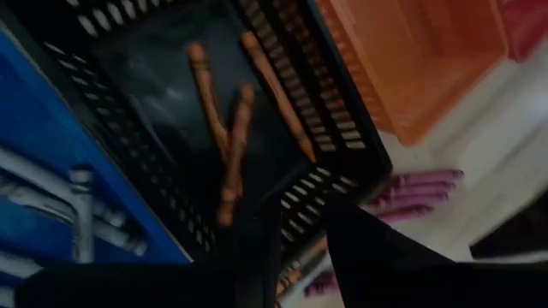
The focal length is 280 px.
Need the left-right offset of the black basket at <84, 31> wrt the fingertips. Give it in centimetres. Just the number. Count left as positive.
10.0
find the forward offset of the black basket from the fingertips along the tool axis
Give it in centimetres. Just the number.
4.3
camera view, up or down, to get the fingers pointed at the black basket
up
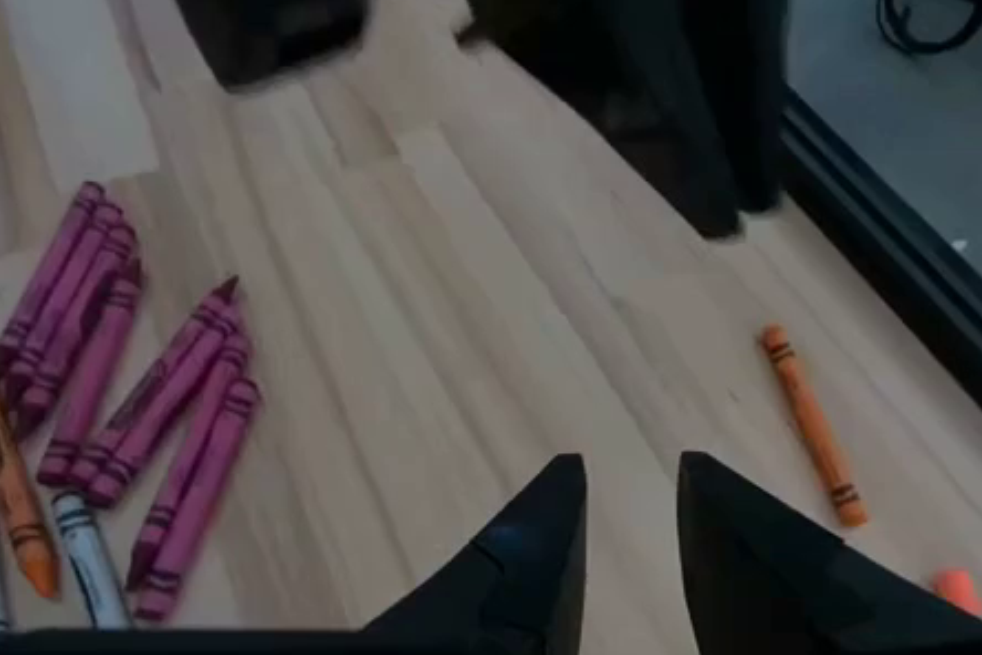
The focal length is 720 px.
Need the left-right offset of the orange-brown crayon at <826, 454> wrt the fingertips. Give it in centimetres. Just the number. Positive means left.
-8.4
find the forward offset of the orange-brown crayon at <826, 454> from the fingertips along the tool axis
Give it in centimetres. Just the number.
13.6
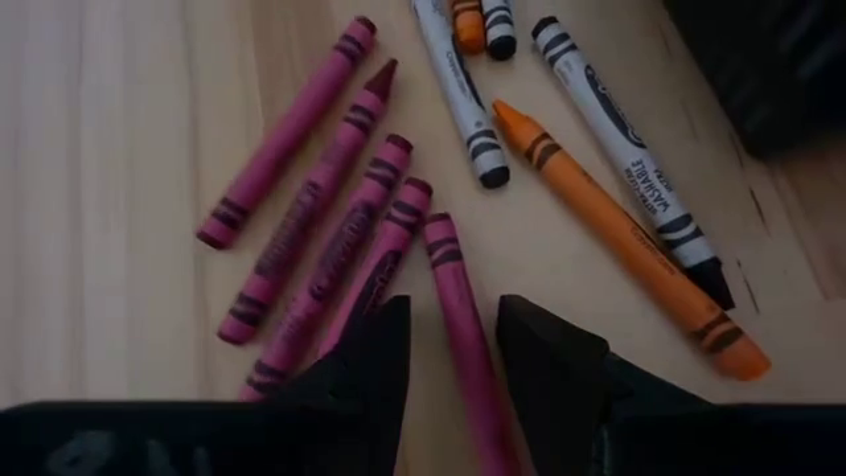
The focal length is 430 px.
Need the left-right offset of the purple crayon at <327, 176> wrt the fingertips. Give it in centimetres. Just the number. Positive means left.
3.7
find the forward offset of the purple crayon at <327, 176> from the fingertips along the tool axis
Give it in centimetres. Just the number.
2.0
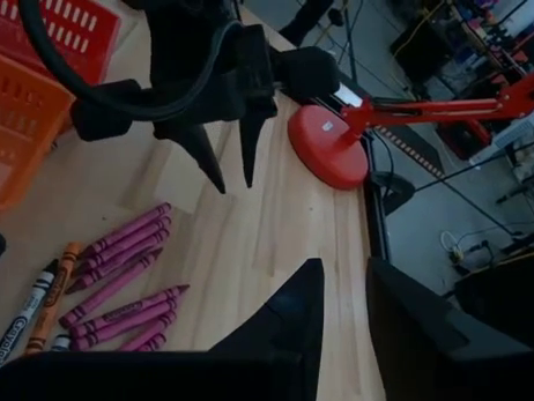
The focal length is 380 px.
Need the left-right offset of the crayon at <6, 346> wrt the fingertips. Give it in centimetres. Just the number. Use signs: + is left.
18.5
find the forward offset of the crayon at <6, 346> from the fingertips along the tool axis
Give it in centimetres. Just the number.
7.6
